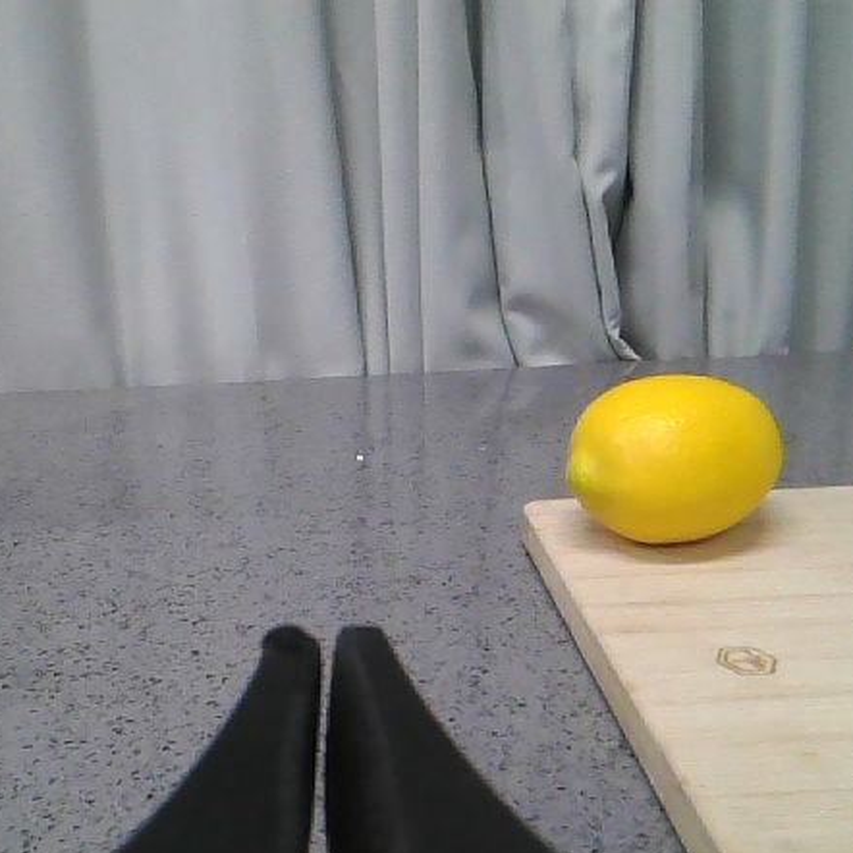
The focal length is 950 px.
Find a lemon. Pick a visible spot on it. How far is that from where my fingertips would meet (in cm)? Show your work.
Where the fingertips would meet: at (324, 695), depth ≈ 11.6 cm
Lemon: at (680, 452), depth ≈ 34.3 cm
Ahead = object depth − fingertip depth = 34.3 − 11.6 = 22.7 cm
Right of the fingertips ≈ 12.7 cm
Down from the fingertips ≈ -2.3 cm
Total distance = √(ahead² + right² + down²) = √(22.7² + 12.7² + (-2.3)²) = 26.1 cm
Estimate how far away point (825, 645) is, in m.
0.297
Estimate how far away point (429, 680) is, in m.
0.323
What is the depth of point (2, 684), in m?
0.334
